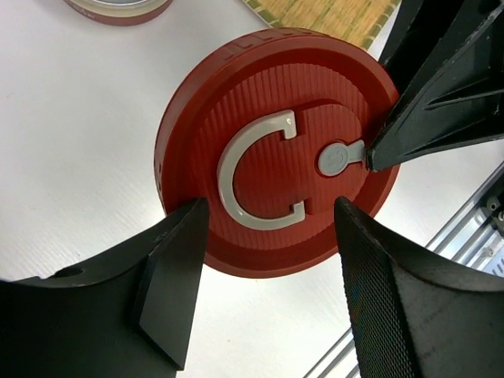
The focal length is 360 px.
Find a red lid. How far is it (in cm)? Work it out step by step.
Position in the image: (337, 93)
Edges: (210, 214), (370, 57)
Size in the image = √((370 − 210)² + (214 − 57)²) = 224 px
Real size ≈ 9.1 cm
Distance = focal length × real size / size in the image = 360 × 9.1 / 224 = 14.6 cm
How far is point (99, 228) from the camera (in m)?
0.326
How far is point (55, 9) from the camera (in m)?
0.305
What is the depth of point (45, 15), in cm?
30.3
